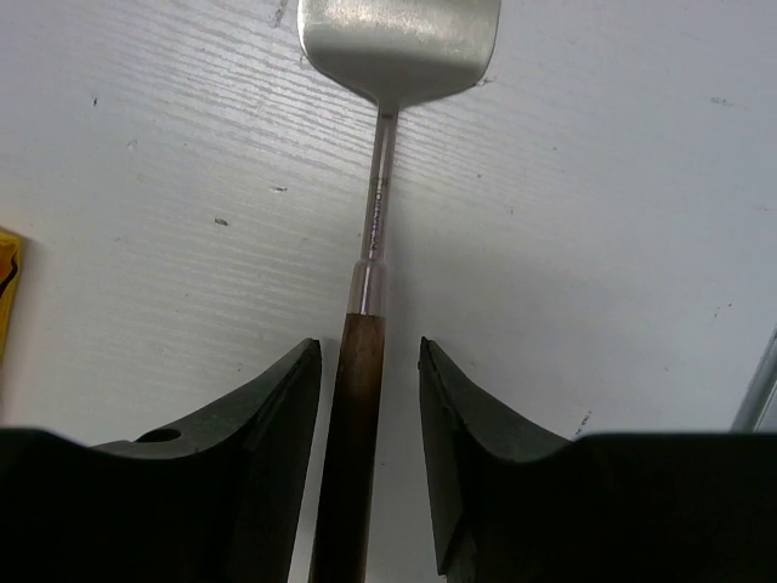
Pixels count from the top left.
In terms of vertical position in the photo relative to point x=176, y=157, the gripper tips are further down.
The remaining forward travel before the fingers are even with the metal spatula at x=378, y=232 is 22 mm.
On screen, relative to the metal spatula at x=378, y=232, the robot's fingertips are lower.
